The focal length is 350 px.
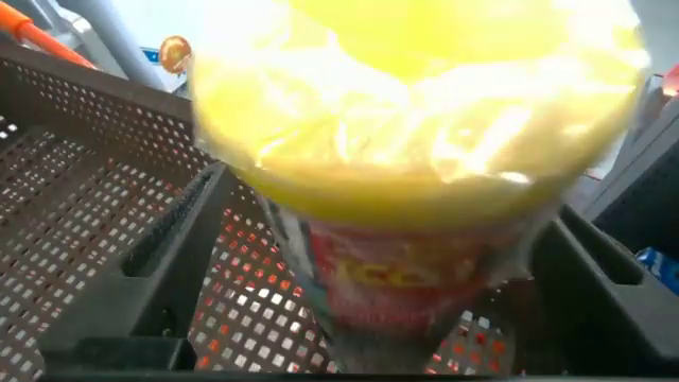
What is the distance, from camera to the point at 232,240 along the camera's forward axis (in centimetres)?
27.0

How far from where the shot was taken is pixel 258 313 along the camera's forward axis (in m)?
0.24

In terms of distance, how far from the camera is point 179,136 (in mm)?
253

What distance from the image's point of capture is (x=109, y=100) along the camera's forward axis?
0.858 ft

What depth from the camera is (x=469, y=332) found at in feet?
0.72

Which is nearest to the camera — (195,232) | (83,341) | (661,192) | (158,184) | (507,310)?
(83,341)

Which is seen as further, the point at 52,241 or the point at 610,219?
the point at 610,219

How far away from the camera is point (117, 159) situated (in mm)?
313

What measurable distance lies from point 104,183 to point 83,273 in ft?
0.27

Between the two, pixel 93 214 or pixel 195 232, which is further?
pixel 93 214

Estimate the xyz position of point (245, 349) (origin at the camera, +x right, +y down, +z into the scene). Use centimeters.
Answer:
(-6.1, 10.1, 22.7)

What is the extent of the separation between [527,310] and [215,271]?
21.0cm

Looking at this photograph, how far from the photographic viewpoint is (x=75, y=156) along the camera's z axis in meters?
0.32

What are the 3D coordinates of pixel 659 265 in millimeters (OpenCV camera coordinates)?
(407, 88, 431)

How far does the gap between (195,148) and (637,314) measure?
254 millimetres

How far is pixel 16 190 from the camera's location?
30.2 centimetres
